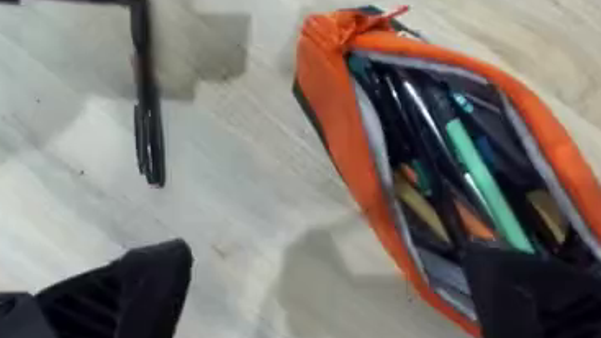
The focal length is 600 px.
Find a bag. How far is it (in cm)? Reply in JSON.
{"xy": [464, 169], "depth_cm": 34.7}
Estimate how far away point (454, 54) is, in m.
0.285
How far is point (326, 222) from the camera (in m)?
0.398
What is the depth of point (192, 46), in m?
0.403
